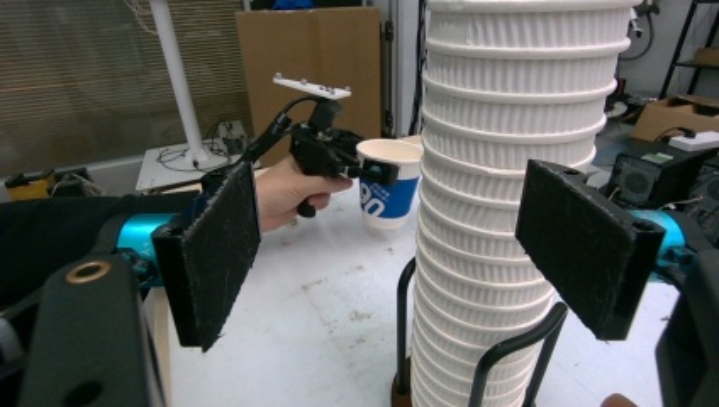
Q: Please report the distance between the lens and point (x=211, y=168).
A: 1.95m
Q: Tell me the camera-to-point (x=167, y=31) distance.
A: 1.73m
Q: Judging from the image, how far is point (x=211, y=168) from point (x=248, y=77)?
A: 0.53m
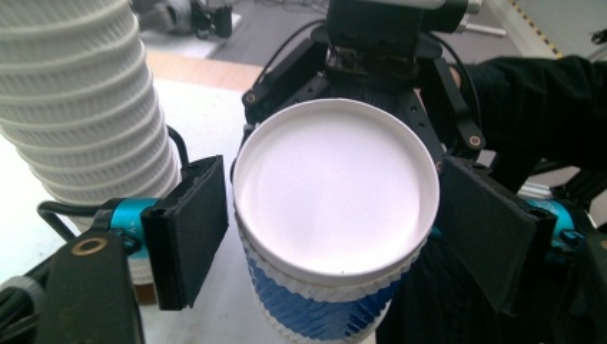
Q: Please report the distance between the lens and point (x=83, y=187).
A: 0.18m
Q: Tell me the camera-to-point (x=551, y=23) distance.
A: 2.53m
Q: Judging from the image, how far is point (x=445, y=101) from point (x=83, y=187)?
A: 0.20m
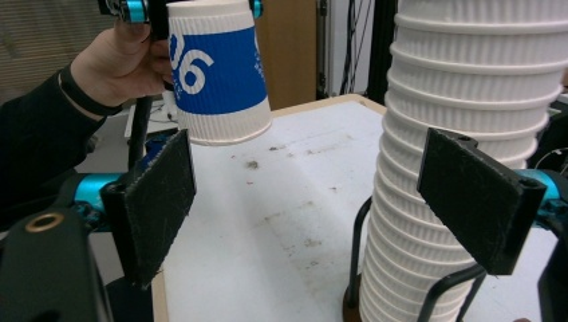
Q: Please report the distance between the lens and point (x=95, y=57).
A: 0.28m
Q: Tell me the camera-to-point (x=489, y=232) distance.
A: 0.07m
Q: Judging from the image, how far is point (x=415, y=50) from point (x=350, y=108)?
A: 0.62m
